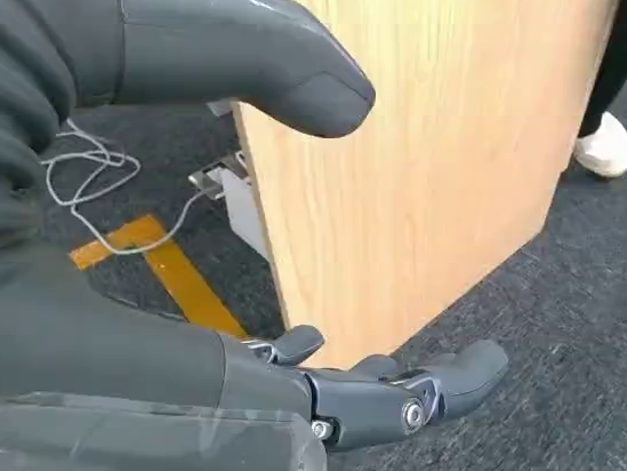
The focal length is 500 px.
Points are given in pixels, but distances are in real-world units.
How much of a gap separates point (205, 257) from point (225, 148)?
38.6 centimetres

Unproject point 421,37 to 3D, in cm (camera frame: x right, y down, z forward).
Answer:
(10.6, -19.3, 46.8)

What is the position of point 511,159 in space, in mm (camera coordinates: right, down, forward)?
(307, -118, 735)

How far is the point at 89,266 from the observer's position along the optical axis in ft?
3.484

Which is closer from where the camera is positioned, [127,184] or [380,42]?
[380,42]

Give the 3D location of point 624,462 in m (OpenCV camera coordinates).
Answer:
(0.460, 0.339, 0.681)

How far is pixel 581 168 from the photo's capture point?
3.784 ft

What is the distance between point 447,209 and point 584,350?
0.389 metres

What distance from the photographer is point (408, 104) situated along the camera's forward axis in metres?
0.513

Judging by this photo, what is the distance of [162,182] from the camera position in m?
1.245

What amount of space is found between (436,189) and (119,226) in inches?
30.45

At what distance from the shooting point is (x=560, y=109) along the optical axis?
2.433ft

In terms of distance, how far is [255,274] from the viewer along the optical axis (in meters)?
1.027

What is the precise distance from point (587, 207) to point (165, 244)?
0.942 meters

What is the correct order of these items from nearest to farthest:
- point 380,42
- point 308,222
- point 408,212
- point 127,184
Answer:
point 380,42
point 308,222
point 408,212
point 127,184

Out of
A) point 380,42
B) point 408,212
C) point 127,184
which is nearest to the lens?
point 380,42

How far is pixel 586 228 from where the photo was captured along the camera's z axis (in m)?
1.015

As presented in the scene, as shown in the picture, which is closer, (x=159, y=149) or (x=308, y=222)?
(x=308, y=222)

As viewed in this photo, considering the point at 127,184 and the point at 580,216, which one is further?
the point at 127,184

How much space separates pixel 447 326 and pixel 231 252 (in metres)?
0.475

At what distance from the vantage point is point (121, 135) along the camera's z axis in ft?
4.556

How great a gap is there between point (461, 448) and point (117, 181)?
3.219 ft

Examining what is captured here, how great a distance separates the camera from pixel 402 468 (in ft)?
2.359
